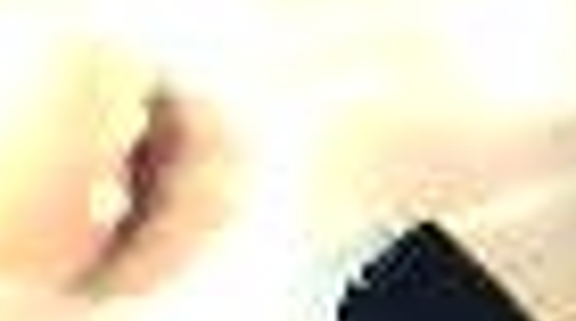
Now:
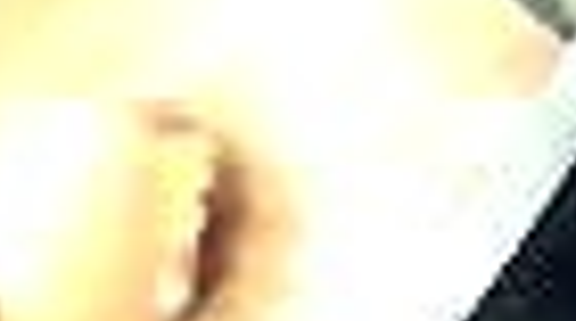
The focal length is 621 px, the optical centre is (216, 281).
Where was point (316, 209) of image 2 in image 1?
[254, 136]
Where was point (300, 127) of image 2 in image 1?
[237, 54]
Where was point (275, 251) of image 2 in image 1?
[212, 175]
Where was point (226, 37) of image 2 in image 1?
out of view
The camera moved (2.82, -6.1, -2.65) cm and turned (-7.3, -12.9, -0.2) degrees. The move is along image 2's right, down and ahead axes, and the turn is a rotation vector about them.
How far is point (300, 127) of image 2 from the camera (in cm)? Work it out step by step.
In image 1: (237, 54)
Lens distortion: too large to triangulate
Estimated depth ≈ 25.5 cm
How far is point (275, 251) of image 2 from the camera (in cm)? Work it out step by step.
In image 1: (212, 175)
Lens distortion: small
Without the rotation = (212, 175) rotated by (7.3, 12.9, 0.2) degrees = (357, 87)
Disparity in y = 87 - 251 = -164 px
Pixels from centre = 87 - 281 = -194 px
Depth = (focal length * move down - pixels from centre * move ahead) / disparity = (621 * (-6.1) - (-194) * (-2.65)) / (-164) = (-3788.1 - 514.1) / (-164) = -4302.2 / (-164) = 26.2 cm
